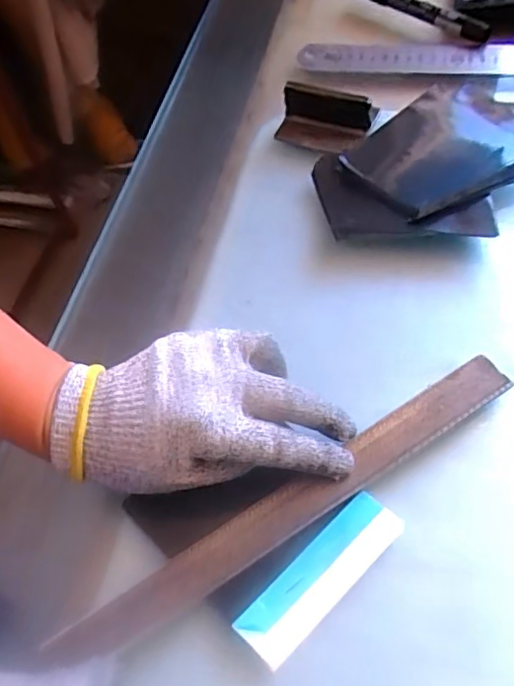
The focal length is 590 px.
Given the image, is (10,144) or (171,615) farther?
(10,144)

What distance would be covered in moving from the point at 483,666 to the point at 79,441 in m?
0.235

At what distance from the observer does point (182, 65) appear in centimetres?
60.1

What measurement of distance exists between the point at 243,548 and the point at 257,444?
2.25 inches

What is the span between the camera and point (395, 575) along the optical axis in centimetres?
29.9

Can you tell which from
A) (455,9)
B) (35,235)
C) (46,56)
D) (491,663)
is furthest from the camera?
(35,235)

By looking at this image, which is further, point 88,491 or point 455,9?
point 455,9

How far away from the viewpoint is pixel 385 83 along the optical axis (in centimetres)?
55.6

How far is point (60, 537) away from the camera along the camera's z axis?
346 mm

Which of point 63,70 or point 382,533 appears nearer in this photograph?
point 382,533

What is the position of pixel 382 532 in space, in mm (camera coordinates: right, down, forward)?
(66, 100, 299)

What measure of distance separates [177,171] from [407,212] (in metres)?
0.207

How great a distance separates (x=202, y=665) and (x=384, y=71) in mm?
514

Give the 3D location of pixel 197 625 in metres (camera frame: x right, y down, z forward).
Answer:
(-0.030, 0.142, 0.280)

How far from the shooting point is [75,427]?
304 mm

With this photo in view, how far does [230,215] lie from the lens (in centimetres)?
47.4

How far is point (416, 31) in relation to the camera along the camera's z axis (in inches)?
23.34

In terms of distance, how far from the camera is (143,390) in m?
0.303

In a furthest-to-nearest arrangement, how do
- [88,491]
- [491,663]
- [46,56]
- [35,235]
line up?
[35,235] → [46,56] → [88,491] → [491,663]

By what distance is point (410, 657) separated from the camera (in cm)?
27.4

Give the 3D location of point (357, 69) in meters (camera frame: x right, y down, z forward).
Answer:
(0.091, -0.242, 0.578)

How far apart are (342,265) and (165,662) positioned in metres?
0.285

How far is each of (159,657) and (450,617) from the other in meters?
0.151
